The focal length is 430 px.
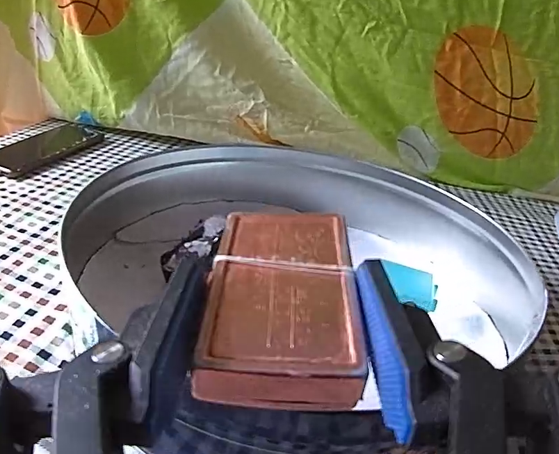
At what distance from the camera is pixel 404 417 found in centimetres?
7.2

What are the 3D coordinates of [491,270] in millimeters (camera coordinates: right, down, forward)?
(144, 34, 265)

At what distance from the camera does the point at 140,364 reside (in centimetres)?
7.7

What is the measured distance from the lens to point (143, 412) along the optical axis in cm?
7.0

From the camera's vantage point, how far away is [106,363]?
0.248 feet

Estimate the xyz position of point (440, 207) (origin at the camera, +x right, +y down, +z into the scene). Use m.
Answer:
(0.123, -0.012, 0.309)

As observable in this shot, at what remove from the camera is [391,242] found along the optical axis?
34.6 cm

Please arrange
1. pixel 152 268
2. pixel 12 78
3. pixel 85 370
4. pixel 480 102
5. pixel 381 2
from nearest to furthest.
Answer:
pixel 85 370, pixel 152 268, pixel 381 2, pixel 480 102, pixel 12 78

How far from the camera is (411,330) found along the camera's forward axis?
8.9 cm

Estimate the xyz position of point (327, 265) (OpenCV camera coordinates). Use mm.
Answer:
(14, 12, 124)

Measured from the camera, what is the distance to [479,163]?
49.6cm

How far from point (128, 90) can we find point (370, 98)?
29.4 centimetres

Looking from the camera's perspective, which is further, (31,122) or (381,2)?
(31,122)

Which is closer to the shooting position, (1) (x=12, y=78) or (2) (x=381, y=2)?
(2) (x=381, y=2)

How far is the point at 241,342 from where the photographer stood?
9.9cm

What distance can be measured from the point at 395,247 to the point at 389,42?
242 millimetres

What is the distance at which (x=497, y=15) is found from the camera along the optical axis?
15.71 inches

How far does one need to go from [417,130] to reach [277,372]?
456mm

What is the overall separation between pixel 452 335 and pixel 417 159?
31.8 centimetres

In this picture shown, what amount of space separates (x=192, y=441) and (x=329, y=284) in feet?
0.246

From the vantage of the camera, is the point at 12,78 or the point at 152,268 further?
the point at 12,78

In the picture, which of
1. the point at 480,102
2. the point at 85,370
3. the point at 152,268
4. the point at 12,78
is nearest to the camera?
the point at 85,370

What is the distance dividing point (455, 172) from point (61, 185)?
0.460 metres
